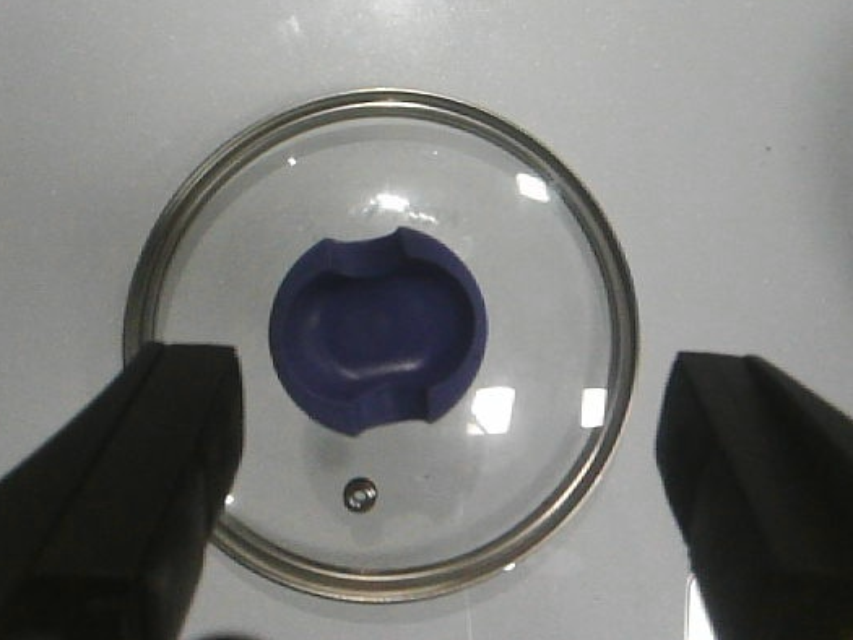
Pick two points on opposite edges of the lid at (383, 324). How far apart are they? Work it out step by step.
Real size: about 17.6 cm
Endpoints: (280, 114), (503, 568)
Size in the image = sqrt((503 - 280)^2 + (568 - 114)^2) = 506 px
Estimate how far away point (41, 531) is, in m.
0.07
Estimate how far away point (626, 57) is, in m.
0.30
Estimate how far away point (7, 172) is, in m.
0.29
